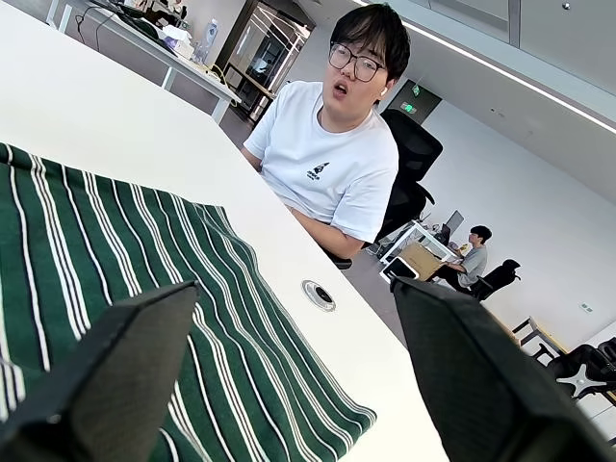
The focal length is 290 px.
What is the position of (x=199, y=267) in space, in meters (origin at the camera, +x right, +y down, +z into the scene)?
(-0.102, 0.014, 0.284)

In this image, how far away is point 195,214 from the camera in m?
0.349

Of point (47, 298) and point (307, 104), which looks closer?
point (47, 298)

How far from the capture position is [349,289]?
1.594ft

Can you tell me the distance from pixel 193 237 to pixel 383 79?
0.709m

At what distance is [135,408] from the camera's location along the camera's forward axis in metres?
0.067

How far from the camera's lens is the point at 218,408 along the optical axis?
182 millimetres

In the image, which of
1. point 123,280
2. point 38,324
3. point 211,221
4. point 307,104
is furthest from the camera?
point 307,104

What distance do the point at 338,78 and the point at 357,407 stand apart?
2.563ft

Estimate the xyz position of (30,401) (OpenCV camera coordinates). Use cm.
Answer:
(-4.6, 2.5, 4.8)

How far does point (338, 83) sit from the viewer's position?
0.772 m

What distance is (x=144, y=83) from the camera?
26.91 inches

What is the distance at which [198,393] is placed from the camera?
18.0cm

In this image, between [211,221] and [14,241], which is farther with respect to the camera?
[211,221]

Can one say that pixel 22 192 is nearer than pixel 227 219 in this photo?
Yes

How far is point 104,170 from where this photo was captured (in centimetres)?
30.7

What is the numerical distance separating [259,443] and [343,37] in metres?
0.873

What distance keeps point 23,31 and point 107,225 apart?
1.613ft

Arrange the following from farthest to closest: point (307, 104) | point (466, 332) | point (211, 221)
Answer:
1. point (307, 104)
2. point (211, 221)
3. point (466, 332)

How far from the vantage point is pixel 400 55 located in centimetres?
75.0

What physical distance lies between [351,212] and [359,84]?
331 mm

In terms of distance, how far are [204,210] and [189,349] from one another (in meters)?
0.222

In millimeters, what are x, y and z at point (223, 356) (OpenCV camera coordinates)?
(-58, 75, 213)
